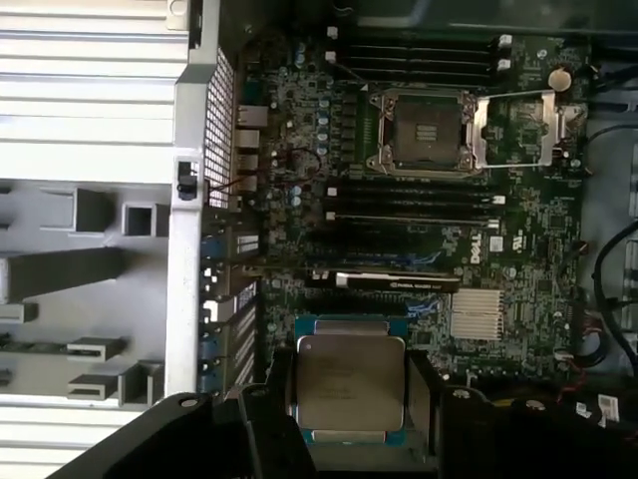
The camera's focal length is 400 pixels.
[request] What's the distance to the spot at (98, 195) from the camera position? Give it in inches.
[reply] 14.3 in.
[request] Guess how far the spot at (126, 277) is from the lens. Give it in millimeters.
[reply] 375 mm.
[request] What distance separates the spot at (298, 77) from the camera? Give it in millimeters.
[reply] 349 mm.
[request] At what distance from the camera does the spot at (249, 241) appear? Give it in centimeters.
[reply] 30.9 cm.
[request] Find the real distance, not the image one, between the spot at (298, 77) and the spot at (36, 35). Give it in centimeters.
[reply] 25.9 cm.
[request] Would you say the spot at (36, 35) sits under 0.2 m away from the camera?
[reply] No.
